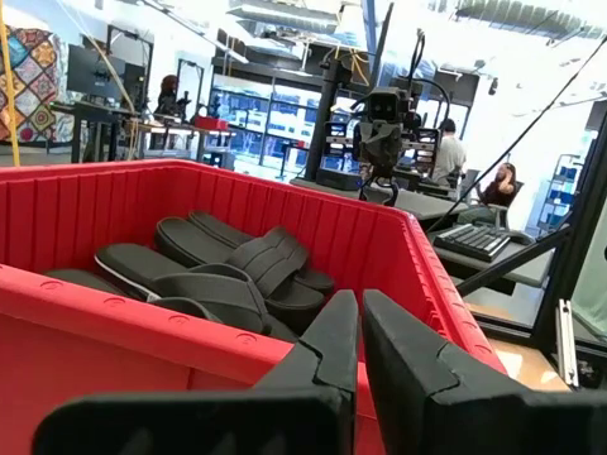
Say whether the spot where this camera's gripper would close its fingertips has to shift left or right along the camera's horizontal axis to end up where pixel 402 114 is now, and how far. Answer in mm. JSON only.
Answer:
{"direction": "right", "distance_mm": 143}

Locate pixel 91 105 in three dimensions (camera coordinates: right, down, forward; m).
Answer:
(-2.297, -1.324, 4.519)

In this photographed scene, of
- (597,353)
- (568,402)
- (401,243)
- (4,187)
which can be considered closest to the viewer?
(568,402)

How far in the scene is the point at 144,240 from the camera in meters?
0.65

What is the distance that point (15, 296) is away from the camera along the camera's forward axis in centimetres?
19.2

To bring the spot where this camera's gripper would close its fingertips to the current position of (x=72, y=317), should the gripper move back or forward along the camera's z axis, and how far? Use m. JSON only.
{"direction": "forward", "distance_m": 0.079}

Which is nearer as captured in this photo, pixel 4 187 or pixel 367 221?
pixel 4 187

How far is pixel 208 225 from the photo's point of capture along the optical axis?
0.64m

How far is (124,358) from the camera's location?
20.0 centimetres

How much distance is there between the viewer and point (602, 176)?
2.188 feet

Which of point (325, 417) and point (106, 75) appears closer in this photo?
point (325, 417)

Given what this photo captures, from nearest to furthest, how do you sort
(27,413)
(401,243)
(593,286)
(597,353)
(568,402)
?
(568,402)
(27,413)
(401,243)
(597,353)
(593,286)

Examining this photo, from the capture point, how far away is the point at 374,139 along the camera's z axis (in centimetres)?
61.5

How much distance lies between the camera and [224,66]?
637.9 cm

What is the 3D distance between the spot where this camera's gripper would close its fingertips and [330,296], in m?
0.59

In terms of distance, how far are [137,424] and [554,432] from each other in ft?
0.12

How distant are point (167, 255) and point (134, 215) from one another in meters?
0.10

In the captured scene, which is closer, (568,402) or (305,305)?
(568,402)

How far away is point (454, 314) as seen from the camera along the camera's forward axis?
26.7 centimetres

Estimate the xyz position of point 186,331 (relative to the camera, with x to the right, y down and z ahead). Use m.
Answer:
(-0.052, 0.047, 0.185)

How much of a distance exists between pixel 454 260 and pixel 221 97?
19.367 feet

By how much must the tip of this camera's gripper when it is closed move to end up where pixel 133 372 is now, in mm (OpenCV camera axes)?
(-97, 51, 93)

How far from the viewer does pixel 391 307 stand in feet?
0.30

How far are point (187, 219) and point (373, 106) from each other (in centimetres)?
34.7

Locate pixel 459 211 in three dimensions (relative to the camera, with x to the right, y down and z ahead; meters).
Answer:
(0.590, -0.059, 1.522)

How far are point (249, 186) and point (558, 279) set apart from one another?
57.4 cm

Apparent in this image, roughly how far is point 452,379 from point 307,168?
136.7 centimetres
